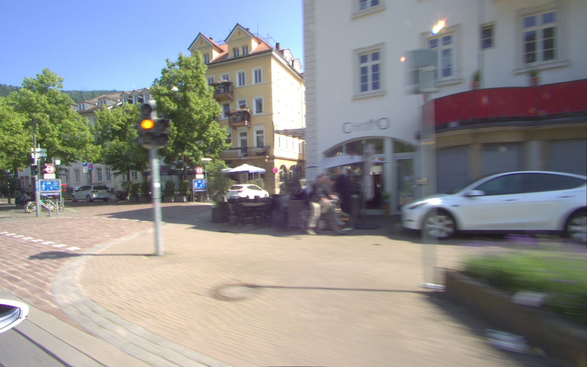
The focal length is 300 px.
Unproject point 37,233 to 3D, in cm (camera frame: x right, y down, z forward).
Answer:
(-834, 140, 977)

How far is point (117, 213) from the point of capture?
16090 millimetres

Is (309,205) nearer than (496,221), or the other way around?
(496,221)

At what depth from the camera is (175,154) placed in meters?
23.3

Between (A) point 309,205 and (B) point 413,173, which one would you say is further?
(B) point 413,173

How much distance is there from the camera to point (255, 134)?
107 feet

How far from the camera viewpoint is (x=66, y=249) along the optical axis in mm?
7260

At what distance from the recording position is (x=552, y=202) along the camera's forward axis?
6.67m

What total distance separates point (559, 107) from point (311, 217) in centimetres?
747

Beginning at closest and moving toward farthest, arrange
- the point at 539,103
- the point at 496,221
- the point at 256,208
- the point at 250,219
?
the point at 496,221 → the point at 539,103 → the point at 256,208 → the point at 250,219

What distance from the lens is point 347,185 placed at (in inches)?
366

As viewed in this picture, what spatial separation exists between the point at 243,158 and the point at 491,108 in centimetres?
2627

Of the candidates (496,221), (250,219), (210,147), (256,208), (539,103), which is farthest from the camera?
(210,147)

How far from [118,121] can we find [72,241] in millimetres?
23243

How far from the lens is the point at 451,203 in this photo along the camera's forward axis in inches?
292

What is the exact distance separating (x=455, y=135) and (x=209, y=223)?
9.14 meters

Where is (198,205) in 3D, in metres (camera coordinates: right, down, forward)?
(-6.66, 1.09, 20.98)

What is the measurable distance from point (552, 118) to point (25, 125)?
27713mm

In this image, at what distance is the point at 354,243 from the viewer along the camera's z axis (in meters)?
7.52

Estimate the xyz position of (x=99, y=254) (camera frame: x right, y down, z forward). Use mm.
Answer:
(-4386, 1422, 6784)

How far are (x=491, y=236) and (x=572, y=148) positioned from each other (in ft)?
11.8

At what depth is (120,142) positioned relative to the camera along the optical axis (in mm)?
27707
